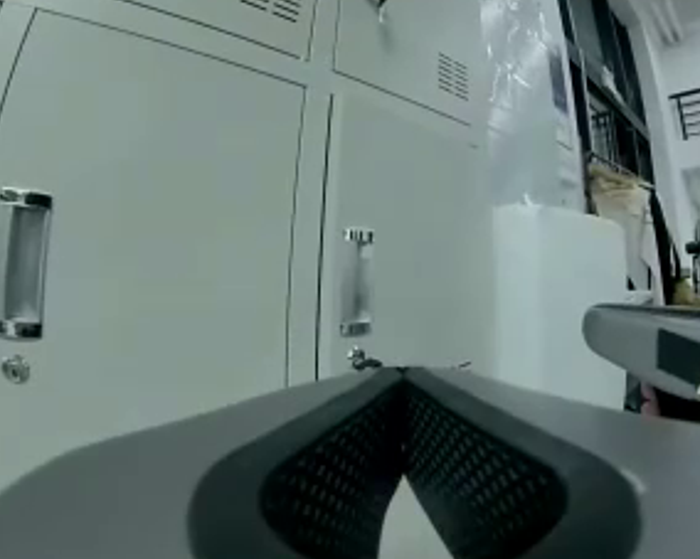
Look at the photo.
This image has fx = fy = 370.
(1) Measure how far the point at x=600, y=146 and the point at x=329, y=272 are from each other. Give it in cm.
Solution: ~333.0 cm
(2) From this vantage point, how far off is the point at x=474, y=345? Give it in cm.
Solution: 51.3 cm from the camera.
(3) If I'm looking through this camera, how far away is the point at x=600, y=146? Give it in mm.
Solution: It's roughly 2632 mm from the lens.
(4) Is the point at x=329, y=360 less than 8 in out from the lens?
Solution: No
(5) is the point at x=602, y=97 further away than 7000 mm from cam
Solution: No
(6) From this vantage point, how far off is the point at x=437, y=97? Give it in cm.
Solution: Roughly 46.1 cm.
